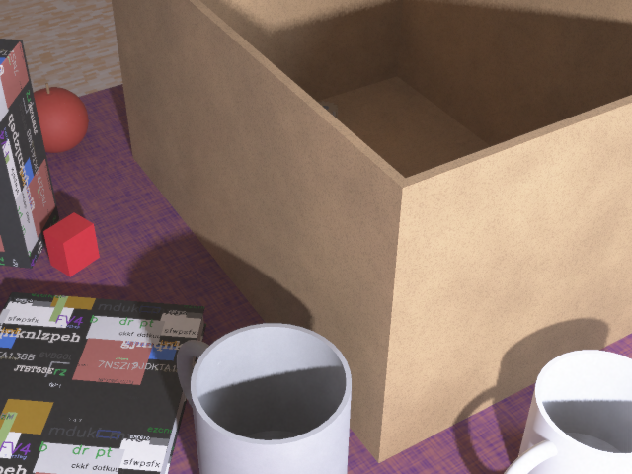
Guess how far the block @ (71, 244) is from the lens.
(A) 0.42 m (B) 0.24 m (C) 0.72 m (D) 0.14 m
Answer: (C)
How far apart are the spot at pixel (168, 132) and the spot at pixel (211, 359) in real space, point to point?
(A) 0.26 m (B) 0.48 m (C) 0.08 m (D) 0.14 m
Answer: (A)
How far is the spot at pixel (168, 132) beyond the spot at pixel (531, 203) as seen from the camera?
(A) 0.22 m (B) 0.10 m (C) 0.47 m (D) 0.05 m
Answer: (A)
Of the spot at pixel (280, 41) and the mug @ (268, 401), is the latter farther from the camera?
(A) No (B) Yes
Answer: (A)
Is the spot at pixel (335, 40) farther from the camera than the spot at pixel (211, 359), or is it the other way around?
(A) the spot at pixel (211, 359) (B) the spot at pixel (335, 40)
Answer: (B)
